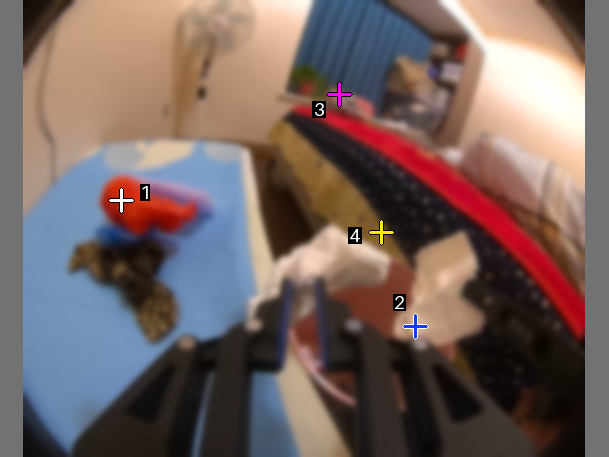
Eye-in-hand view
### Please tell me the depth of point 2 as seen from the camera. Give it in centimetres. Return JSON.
{"answer_cm": 17}

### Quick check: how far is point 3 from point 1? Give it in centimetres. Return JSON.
{"answer_cm": 217}

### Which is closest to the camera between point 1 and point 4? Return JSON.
{"answer": "point 1"}

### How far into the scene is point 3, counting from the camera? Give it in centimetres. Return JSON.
{"answer_cm": 181}

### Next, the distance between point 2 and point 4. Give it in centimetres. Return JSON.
{"answer_cm": 25}

